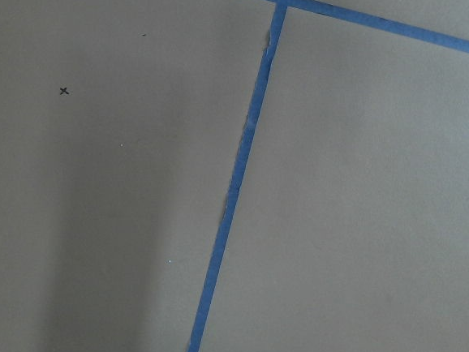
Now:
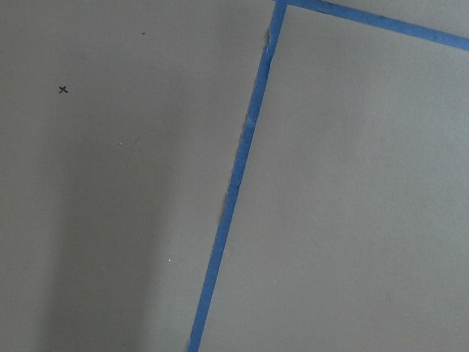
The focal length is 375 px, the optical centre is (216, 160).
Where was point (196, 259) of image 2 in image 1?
[197, 260]
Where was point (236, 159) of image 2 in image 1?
[236, 160]
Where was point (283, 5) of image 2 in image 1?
[283, 7]
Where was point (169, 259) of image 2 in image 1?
[169, 260]
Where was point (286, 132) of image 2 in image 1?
[286, 133]
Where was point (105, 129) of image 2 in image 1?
[106, 130]
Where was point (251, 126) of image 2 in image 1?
[252, 127]
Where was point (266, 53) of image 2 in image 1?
[266, 54]
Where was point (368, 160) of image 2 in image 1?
[368, 162]
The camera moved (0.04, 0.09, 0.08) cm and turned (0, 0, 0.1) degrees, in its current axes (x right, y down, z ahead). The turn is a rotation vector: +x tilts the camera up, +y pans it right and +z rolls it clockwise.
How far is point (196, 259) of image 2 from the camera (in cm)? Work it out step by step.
In image 1: (197, 260)
Lens distortion: small
Corrected for the turn = (197, 260) rotated by (0, 0, -0.1) degrees = (197, 260)
Shift in x = 197 - 196 = 1 px, too small to triangulate
Depth by eye ≈ 33.9 cm
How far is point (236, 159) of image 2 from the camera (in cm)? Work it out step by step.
In image 1: (236, 160)
Lens distortion: small
Corrected for the turn = (236, 160) rotated by (0, 0, -0.1) degrees = (236, 160)
Shift in y = 160 - 159 = 1 px, too small to triangulate
Depth by eye ≈ 33.5 cm
